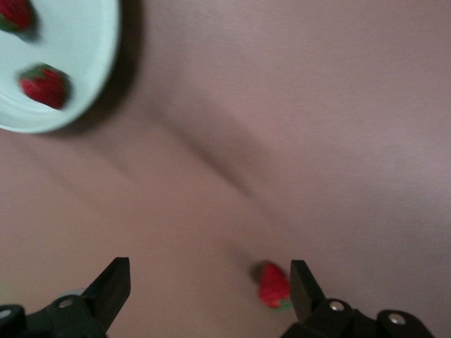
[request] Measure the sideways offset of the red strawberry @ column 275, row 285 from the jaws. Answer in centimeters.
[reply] To line the gripper up with the red strawberry @ column 275, row 285, it needs to move 5.2 cm right.
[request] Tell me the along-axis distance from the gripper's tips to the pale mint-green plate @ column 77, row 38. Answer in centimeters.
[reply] The approach-axis offset between the TCP and the pale mint-green plate @ column 77, row 38 is 7.5 cm.
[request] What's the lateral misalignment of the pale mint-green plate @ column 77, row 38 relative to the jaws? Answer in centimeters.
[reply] The lateral move that lines the hand up with the pale mint-green plate @ column 77, row 38 is 11.4 cm left.
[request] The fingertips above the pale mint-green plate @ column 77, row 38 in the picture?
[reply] No.
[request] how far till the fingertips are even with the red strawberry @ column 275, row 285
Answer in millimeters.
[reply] Projected onto the approach axis, the distance from the fingertips to the red strawberry @ column 275, row 285 comes to 71 mm.
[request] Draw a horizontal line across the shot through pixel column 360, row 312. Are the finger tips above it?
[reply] Yes.
